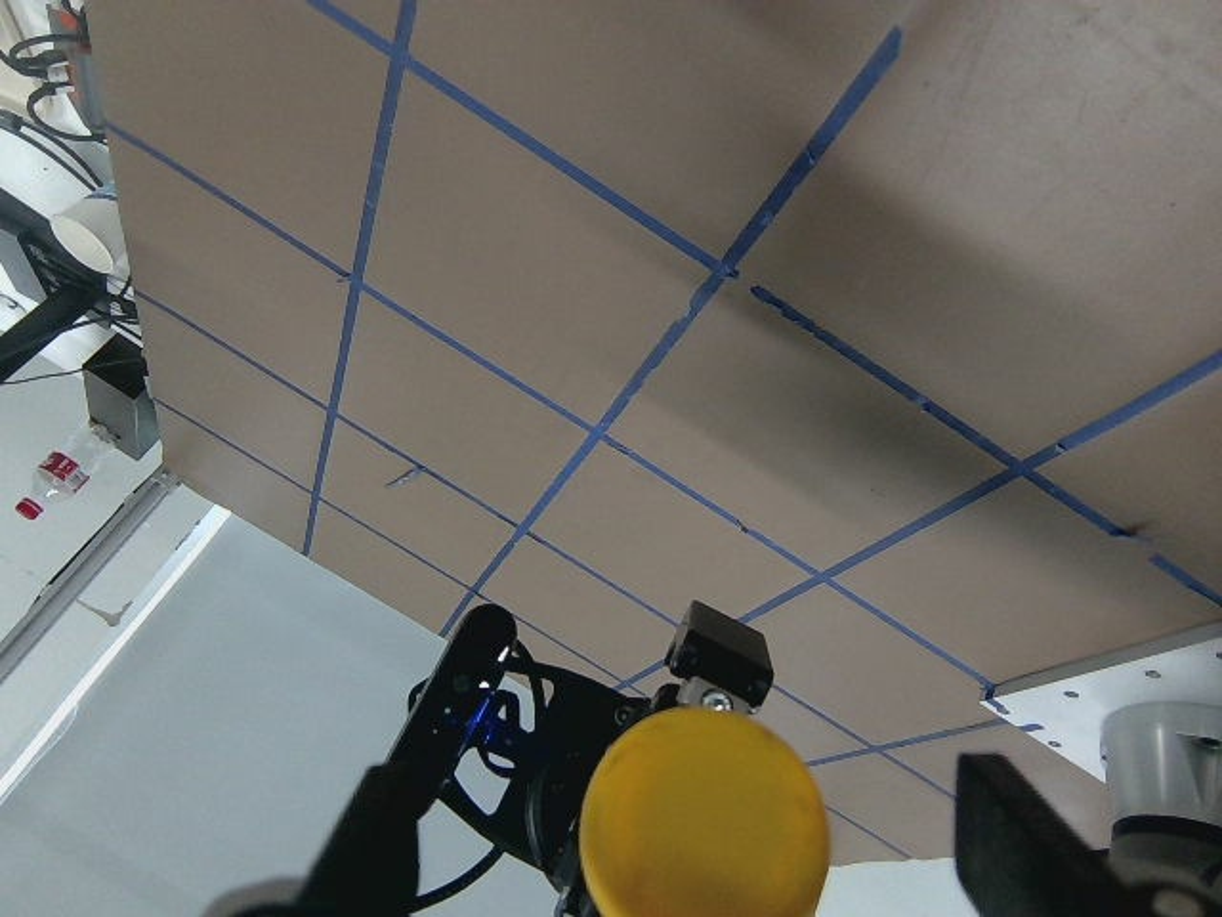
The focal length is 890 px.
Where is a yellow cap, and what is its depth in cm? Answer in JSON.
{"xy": [701, 810], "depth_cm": 13.0}
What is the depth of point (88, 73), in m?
0.75
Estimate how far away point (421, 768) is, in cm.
30.3
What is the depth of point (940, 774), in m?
1.00
